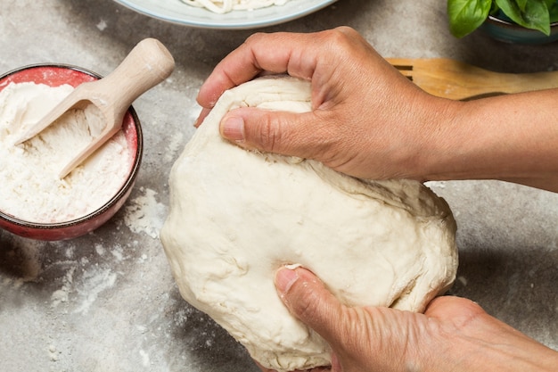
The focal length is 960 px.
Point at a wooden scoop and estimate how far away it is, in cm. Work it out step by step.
Location: (111, 94)
Edge pixels: (15, 144), (167, 51)
Apparent span = √((167 - 15)² + (144 - 51)²) = 178 px
Physical span ≈ 13.1 cm
Distance = focal length · physical span / apparent span = 960 · 13.1 / 178 = 70.7 cm
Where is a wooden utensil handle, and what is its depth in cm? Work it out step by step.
Location: (136, 74)
Edge pixels: (107, 100), (166, 48)
Apparent span = √((166 - 107)² + (100 - 48)²) = 79 px
Physical span ≈ 5.8 cm
Distance = focal length · physical span / apparent span = 960 · 5.8 / 79 = 70.5 cm
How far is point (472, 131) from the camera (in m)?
0.640
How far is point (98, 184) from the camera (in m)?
0.732
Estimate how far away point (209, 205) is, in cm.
64.6
